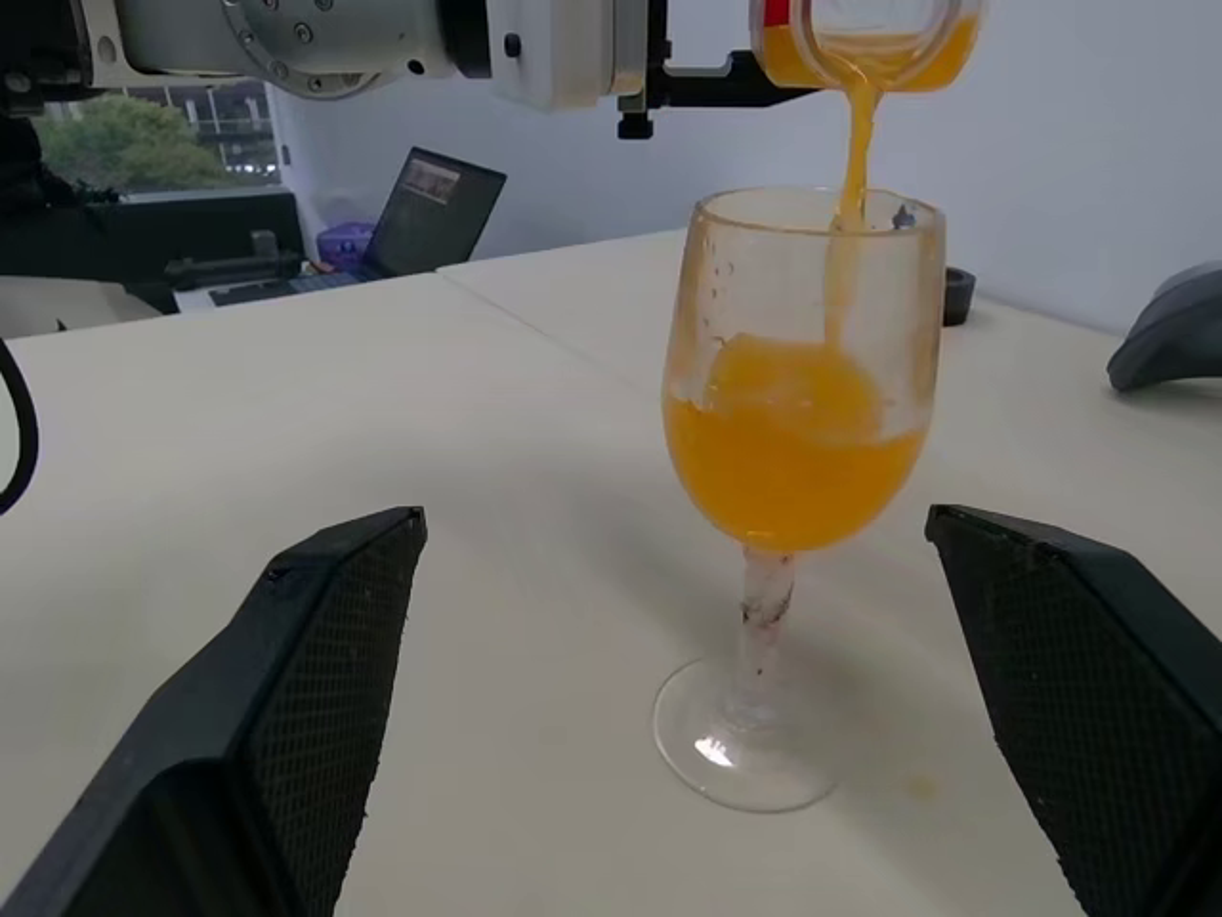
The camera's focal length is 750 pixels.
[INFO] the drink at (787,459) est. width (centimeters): 5.6
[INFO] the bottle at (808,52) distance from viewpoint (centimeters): 17.3
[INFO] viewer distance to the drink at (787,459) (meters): 0.177
